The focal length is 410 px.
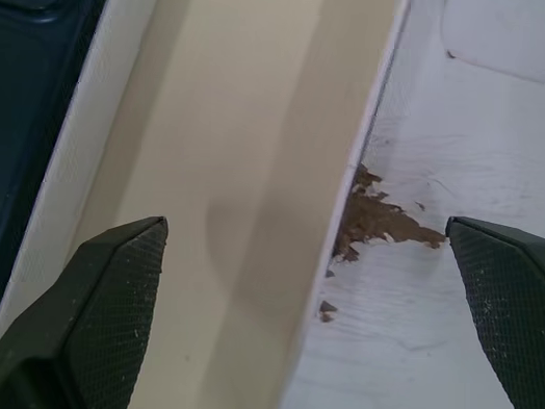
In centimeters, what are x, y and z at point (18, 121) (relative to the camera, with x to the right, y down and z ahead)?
(-6.1, -2.0, 9.7)

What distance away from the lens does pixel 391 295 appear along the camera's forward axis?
11.9 centimetres

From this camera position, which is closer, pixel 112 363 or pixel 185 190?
pixel 112 363

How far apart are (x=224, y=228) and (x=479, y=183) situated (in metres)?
0.077

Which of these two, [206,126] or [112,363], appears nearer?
[112,363]

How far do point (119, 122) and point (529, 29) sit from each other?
127 millimetres

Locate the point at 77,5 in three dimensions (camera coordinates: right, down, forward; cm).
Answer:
(-4.5, -4.6, 9.4)

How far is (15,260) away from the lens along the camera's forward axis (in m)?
0.096

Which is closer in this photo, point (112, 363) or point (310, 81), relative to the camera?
point (112, 363)

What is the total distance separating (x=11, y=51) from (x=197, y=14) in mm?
53

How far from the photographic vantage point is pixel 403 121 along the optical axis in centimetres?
12.5

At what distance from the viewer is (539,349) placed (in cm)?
6.9

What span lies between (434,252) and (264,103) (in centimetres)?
6.6

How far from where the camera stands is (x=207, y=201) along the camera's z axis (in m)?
0.120

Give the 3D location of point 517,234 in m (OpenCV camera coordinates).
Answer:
(0.049, 0.006, 0.082)

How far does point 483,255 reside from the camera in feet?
0.288

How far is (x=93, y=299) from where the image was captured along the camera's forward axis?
0.209 ft

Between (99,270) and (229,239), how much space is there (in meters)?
0.054

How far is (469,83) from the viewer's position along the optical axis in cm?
12.4

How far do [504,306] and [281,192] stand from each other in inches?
2.48

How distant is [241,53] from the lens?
12.4 cm
